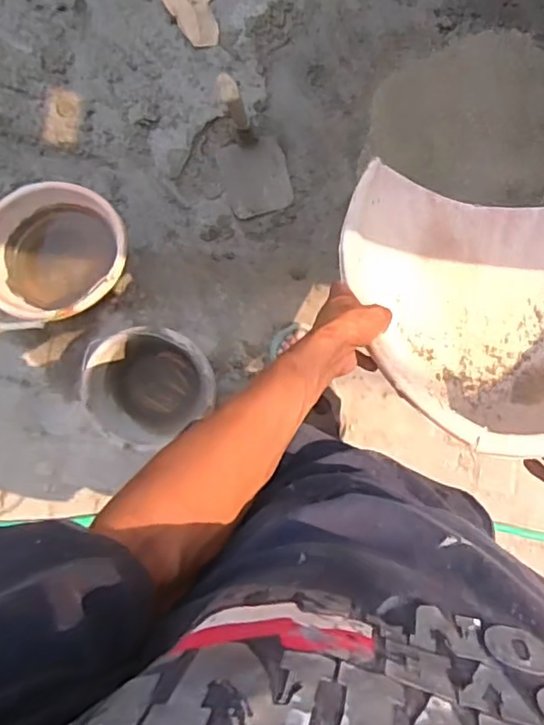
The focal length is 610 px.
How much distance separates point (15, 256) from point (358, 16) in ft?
3.661

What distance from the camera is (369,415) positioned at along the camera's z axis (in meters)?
1.486

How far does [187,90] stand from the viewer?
1642 mm

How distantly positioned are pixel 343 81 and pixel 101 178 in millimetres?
699

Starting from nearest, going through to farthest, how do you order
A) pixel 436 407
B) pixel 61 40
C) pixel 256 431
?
1. pixel 256 431
2. pixel 436 407
3. pixel 61 40

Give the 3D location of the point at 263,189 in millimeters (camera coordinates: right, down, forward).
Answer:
(-15, -474, 1614)

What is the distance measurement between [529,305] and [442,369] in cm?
18.0

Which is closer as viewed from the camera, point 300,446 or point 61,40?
point 300,446

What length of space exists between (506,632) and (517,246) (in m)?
0.718

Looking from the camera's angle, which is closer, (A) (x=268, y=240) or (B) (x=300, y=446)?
(B) (x=300, y=446)

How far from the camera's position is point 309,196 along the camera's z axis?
163.1 centimetres

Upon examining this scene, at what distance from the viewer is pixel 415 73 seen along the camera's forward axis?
1579 mm

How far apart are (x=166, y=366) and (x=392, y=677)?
1.302 metres

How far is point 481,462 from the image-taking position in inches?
58.23

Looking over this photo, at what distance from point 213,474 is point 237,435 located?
1.49 inches

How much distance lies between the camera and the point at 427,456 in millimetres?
1473

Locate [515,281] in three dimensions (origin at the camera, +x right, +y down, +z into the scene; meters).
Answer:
(0.370, -0.125, 0.859)

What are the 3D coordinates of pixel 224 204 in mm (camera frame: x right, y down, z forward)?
(-117, -432, 1632)

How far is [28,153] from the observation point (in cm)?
159.1

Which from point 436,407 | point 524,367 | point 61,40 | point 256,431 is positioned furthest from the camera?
point 61,40

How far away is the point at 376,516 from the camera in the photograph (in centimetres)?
41.9

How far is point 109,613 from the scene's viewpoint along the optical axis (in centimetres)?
30.5
